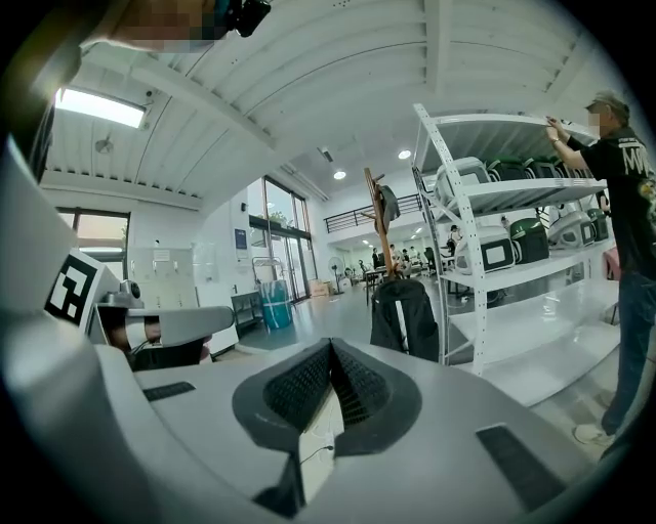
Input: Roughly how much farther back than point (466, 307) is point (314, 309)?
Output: ~197 centimetres.
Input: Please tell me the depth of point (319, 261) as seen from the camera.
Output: ~640 centimetres.
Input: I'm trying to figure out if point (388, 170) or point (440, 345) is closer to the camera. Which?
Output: Point (440, 345).
